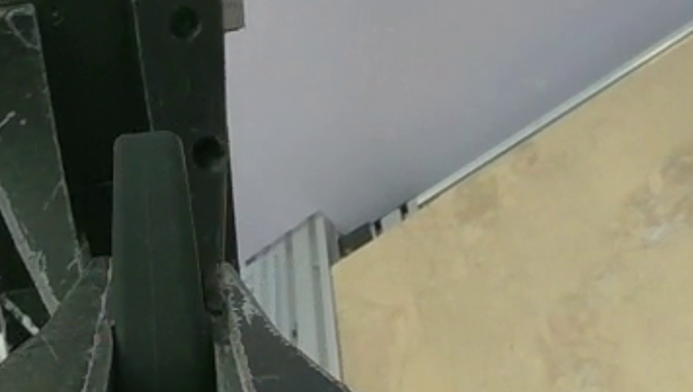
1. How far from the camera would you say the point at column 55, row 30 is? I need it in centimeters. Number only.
19.7
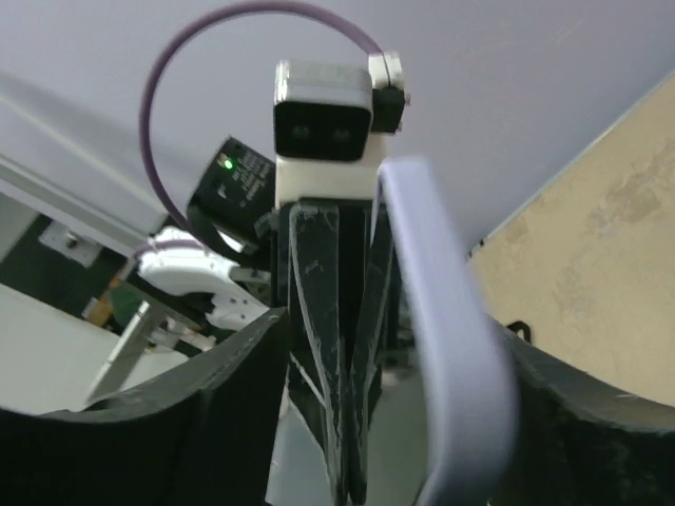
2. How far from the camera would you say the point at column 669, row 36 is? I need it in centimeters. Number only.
58.8
